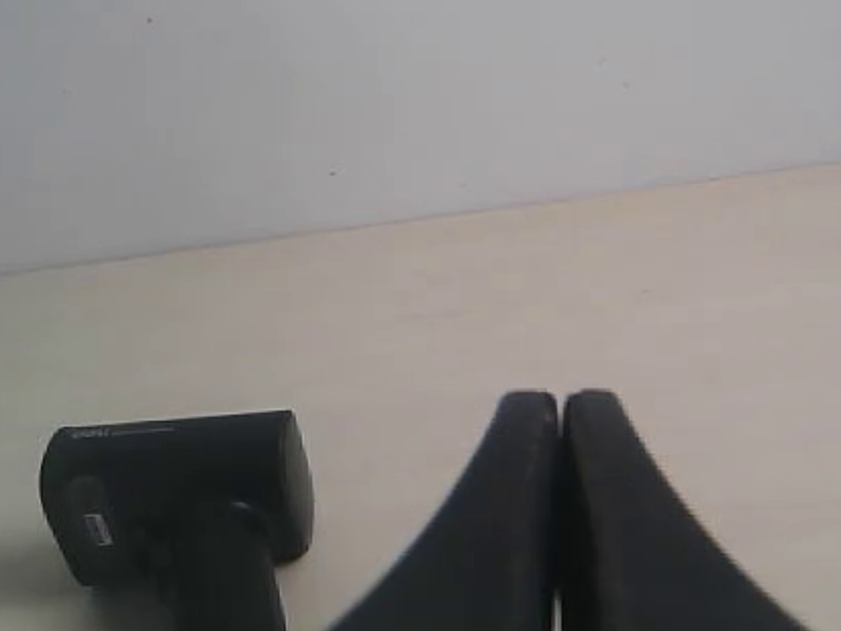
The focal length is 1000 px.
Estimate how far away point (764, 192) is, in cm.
69.4
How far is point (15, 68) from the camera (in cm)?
66.1
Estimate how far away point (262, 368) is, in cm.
56.0
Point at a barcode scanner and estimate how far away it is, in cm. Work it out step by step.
Position in the image: (192, 509)
Opposite edges: (75, 574), (299, 556)
Span in the image = sqrt((299 - 75)^2 + (574 - 556)^2) = 225 px
Actual span ≈ 8.8 cm
Depth = focal length * actual span / span in the image = 1000 * 8.8 / 225 = 39.1 cm
